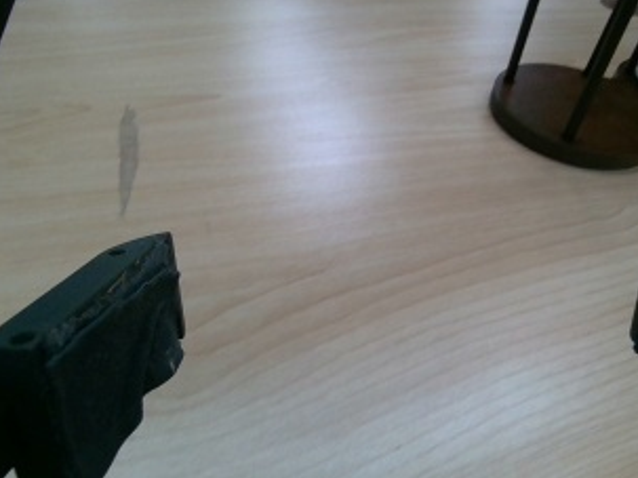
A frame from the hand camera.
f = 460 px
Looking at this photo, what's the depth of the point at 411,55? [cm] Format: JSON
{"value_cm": 33.7}
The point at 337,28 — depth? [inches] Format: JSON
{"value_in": 14.3}
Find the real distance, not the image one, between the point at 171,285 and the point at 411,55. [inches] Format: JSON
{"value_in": 12.0}
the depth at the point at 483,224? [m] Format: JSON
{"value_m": 0.215}
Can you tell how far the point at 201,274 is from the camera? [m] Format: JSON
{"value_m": 0.189}
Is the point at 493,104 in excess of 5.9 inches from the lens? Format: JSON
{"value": true}
